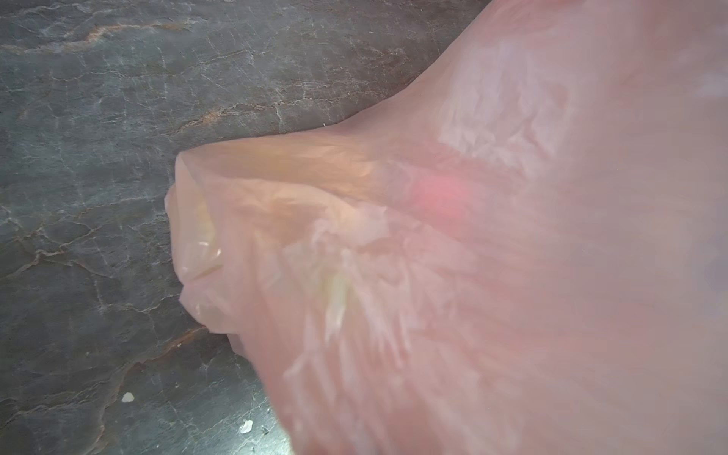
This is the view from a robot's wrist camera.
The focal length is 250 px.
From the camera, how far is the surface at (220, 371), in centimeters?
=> Along the camera's viewing axis, the surface at (220, 371) is 19.1 centimeters out.
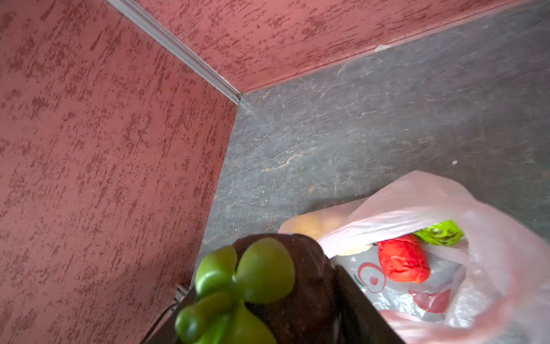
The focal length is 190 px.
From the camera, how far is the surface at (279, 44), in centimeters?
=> Along the camera's viewing axis, the surface at (279, 44) is 57.1 centimeters out.
